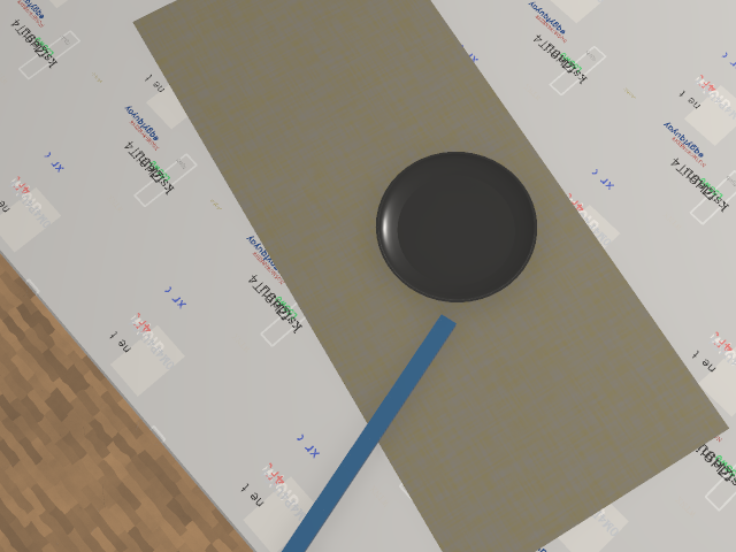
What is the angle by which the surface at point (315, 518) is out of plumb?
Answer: 89 degrees.
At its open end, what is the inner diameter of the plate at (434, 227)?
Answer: 13.0 cm.
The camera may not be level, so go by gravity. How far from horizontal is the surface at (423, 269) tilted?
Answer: 2 degrees.
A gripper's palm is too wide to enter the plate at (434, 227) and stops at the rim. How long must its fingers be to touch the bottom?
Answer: 1.0 cm.
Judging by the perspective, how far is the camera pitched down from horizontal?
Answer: 71 degrees.
